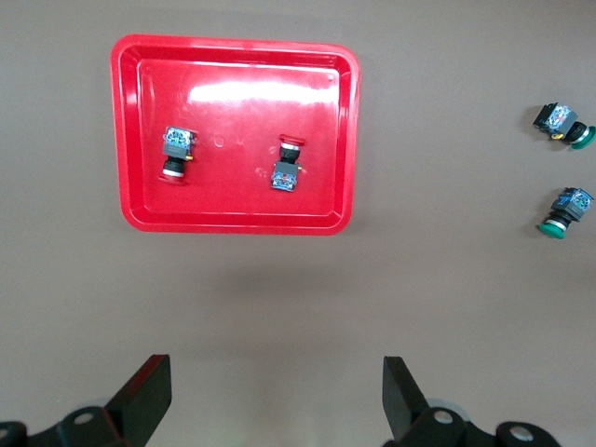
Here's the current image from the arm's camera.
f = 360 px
Q1. Is the red tray near (237, 92) inside 80 cm of the manipulator's finger tips?
1) Yes
2) No
A1. 1)

